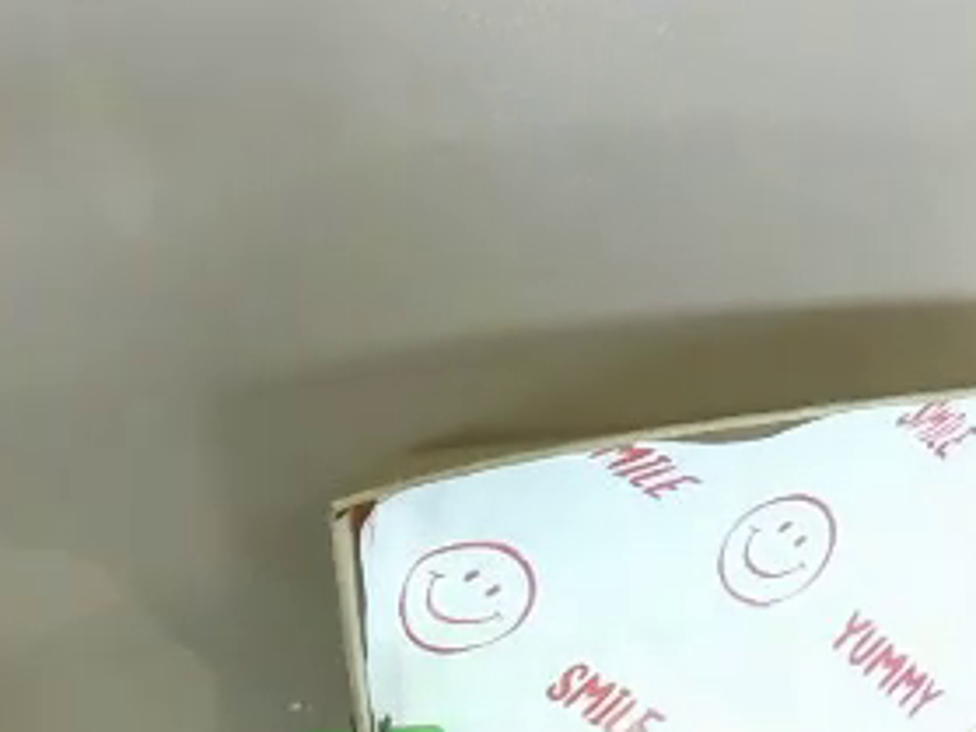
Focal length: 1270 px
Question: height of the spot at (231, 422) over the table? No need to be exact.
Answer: 0 cm.

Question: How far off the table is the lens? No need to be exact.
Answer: 15 cm.

